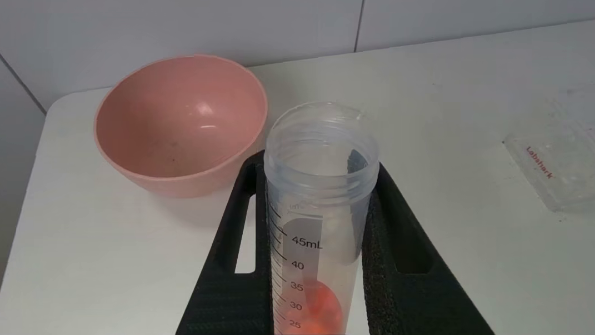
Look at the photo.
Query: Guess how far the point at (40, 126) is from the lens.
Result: 44.8 cm
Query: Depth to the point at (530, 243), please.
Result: 32.2 cm
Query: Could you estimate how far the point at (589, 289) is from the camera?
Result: 29.9 cm
